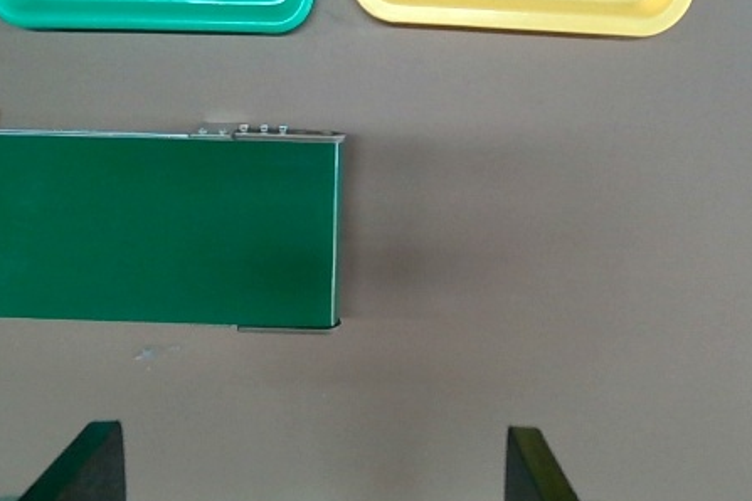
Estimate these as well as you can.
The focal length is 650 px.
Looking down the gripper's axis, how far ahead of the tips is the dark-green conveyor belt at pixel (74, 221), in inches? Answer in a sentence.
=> The remaining forward travel before the fingers are even with the dark-green conveyor belt at pixel (74, 221) is 13.2 in.
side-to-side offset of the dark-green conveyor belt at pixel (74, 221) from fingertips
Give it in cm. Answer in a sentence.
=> The left/right gap between the gripper fingers and the dark-green conveyor belt at pixel (74, 221) measures 20.7 cm to the left.
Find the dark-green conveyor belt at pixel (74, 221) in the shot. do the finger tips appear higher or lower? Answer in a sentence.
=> In the shot, the finger tips appear lower than the dark-green conveyor belt at pixel (74, 221).
